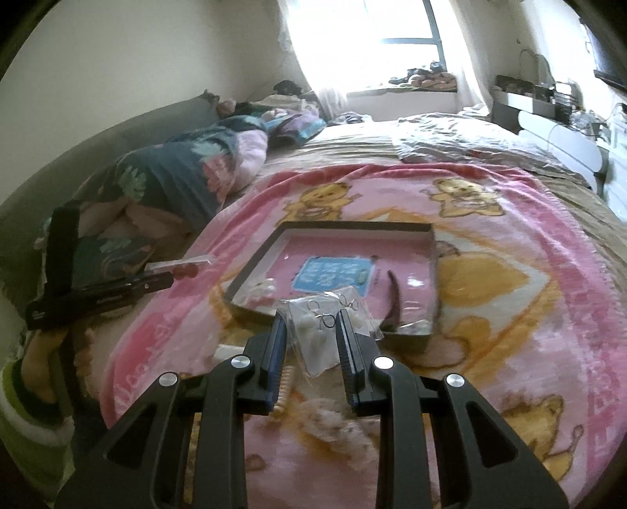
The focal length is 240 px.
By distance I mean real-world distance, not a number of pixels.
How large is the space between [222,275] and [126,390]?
12.19 inches

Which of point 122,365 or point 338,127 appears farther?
point 338,127

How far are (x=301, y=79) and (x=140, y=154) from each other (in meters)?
2.501

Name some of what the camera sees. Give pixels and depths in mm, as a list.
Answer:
- earring packet [325,325]: 132 mm

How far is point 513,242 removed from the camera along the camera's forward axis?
1.079ft

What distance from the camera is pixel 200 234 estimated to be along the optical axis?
0.586 m

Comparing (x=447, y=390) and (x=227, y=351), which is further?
(x=227, y=351)

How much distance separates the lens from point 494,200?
43.9 centimetres

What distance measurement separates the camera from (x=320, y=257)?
0.440 metres

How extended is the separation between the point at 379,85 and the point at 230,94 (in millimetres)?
1705

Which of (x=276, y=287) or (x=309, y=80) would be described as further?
(x=309, y=80)

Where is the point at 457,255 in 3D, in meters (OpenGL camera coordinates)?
(0.250, 0.004, -0.355)

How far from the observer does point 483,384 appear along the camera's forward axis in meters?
0.189

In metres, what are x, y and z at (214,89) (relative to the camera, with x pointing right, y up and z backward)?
(-1.001, 1.739, -1.900)

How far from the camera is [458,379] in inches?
2.40

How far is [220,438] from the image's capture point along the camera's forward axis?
44mm

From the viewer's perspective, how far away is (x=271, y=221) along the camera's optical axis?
1.973ft

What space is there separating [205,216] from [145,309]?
293 millimetres
